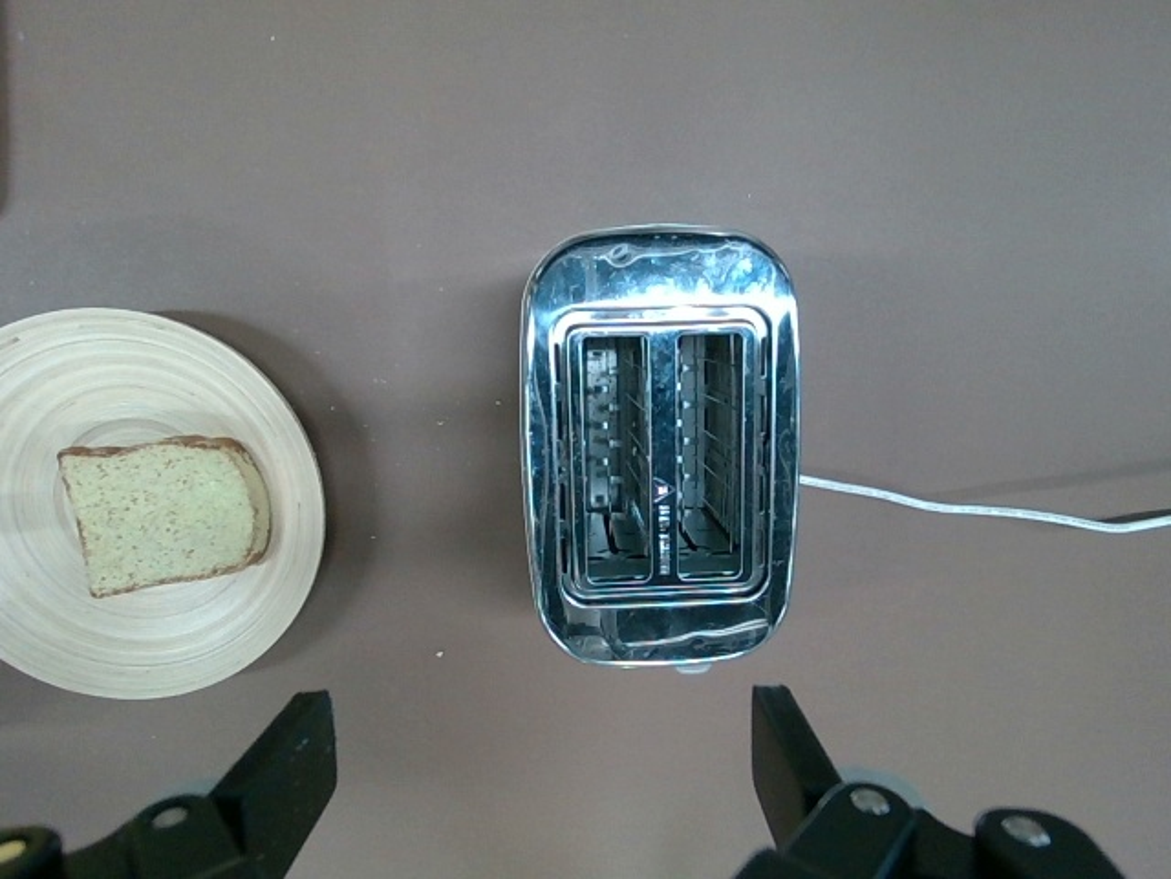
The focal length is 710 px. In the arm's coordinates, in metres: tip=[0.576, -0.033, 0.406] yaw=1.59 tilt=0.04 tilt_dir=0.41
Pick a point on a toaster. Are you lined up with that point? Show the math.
Toaster: pixel (663, 445)
Where the gripper would land: (560, 487)
Gap right in the image ≈ 0.057 m
Gap up in the image ≈ 0.023 m
Image right, in the arm's axes = (cos(yaw), sin(yaw)) = (cos(1.59), sin(1.59)) = (-0.019, 1.000)
Image up, in the arm's axes = (-sin(yaw), cos(yaw)) = (-1.000, -0.019)
Move = gap right × image right + gap up × image up = 0.057 × (-0.019, 1.000) + 0.023 × (-1.000, -0.019) = (-0.024, 0.057) m
New position = tip + move = (0.576, -0.033) + (-0.024, 0.057) = (0.552, 0.024) m
Distance to move = √((-0.024)² + 0.057²) = 0.062 m
Lined up (within 0.02 m)? 0.062 ≥ 0.02, so no
